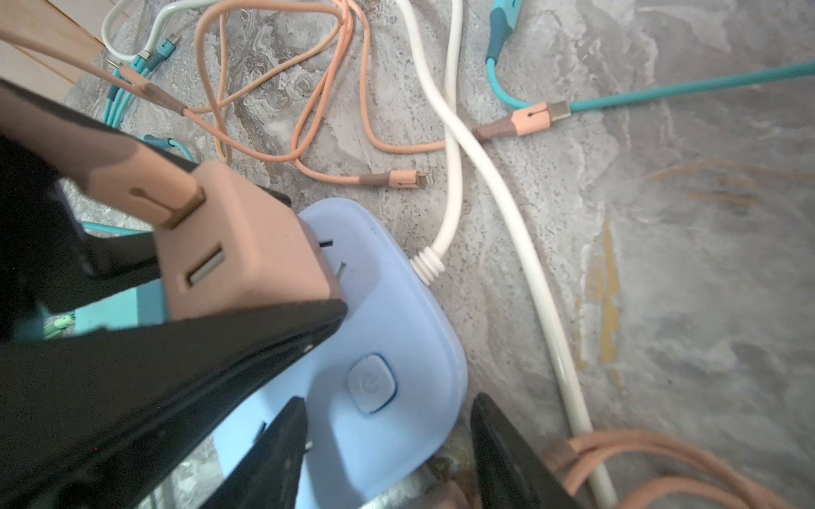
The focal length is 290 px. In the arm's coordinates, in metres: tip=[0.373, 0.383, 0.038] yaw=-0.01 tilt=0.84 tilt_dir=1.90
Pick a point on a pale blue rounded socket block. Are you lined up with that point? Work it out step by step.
Pale blue rounded socket block: pixel (369, 448)
Spot straight below the gripper: (384, 411)
Error right in the image ≈ -0.004 m
Error up in the image ≈ -0.009 m
Image right, in the arm's axes = (cos(yaw), sin(yaw)) = (cos(-0.01), sin(-0.01)) = (1.000, -0.010)
Image up, in the arm's axes = (-sin(yaw), cos(yaw)) = (0.010, 1.000)
Move = error right × image right + error up × image up = -0.004 × (1.000, -0.010) + (-0.009) × (0.010, 1.000) = (-0.004, -0.009) m
Target = tip + move = (0.373, 0.383) + (-0.004, -0.009) = (0.369, 0.374) m
Length of the move = √((-0.004)² + (-0.009)²) = 0.010 m
Lined up (within 0.02 m)? 0.010 < 0.02, so yes
